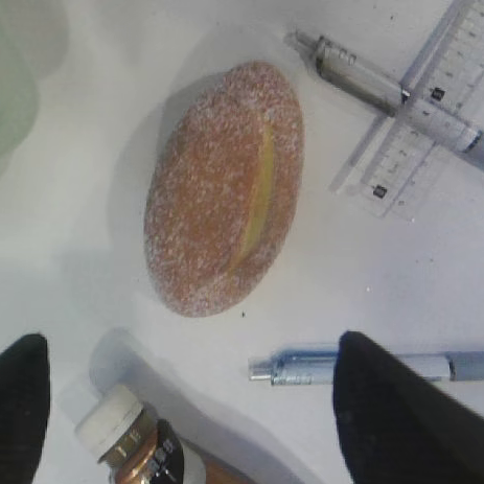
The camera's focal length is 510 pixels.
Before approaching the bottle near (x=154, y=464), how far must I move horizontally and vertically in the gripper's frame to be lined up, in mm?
Move 15mm left and 108mm down.

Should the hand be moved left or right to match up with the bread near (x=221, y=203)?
The answer is right.

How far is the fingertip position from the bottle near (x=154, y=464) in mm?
Around 135mm to the bottle near (x=154, y=464).

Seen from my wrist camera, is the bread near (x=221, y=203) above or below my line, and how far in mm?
Moving 12mm up aligns it.

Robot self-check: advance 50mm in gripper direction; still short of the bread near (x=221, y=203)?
Yes

